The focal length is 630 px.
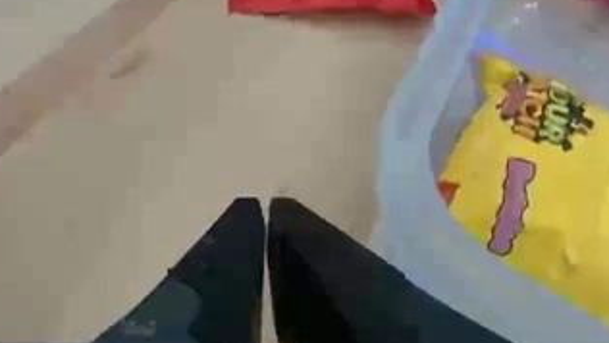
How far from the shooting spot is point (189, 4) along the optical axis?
0.207 metres

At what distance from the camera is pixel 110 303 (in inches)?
6.01

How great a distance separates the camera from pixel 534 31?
0.242 m

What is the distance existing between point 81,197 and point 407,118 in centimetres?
10.2

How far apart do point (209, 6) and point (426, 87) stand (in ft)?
0.251

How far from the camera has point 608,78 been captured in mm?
241

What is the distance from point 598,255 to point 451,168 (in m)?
0.042

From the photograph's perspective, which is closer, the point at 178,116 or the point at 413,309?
the point at 413,309

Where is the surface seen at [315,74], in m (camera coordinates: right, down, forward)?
(0.003, -0.032, 0.208)

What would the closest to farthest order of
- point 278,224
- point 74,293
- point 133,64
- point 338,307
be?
point 338,307, point 278,224, point 74,293, point 133,64

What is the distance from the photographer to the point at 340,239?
89 millimetres

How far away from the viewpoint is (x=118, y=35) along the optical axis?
7.54 inches

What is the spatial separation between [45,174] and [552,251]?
138 mm

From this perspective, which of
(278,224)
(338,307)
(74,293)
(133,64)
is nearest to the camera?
(338,307)

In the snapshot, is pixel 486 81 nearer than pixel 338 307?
No

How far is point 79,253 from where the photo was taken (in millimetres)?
156

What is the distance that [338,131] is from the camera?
200 mm

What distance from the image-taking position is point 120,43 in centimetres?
19.1

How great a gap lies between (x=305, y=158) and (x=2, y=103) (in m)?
0.091

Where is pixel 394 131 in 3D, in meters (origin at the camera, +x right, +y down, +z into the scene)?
(0.026, -0.012, 0.199)

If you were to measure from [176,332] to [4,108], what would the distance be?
134 mm

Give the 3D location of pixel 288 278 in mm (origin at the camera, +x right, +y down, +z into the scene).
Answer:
(-3, 15, 89)

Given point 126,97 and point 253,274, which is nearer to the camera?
point 253,274
